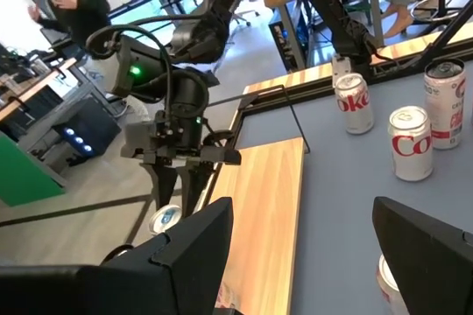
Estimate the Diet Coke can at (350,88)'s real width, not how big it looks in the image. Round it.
Roughly 6cm
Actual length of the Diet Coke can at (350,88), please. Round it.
Roughly 13cm
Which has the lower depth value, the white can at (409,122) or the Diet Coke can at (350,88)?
The white can
